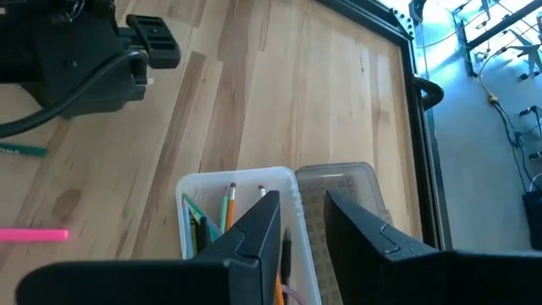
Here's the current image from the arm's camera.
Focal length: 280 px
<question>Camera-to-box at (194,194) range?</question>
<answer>roughly 29.2 cm</answer>
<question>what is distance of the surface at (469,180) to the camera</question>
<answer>roughly 205.8 cm</answer>
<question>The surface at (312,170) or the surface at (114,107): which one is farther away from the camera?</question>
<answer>the surface at (312,170)</answer>
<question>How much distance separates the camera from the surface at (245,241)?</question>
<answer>roughly 6.5 cm</answer>
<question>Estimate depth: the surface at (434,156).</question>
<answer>roughly 198.3 cm</answer>
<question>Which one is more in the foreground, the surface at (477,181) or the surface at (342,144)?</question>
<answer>the surface at (342,144)</answer>
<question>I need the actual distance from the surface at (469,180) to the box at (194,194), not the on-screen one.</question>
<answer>roughly 235.8 cm</answer>
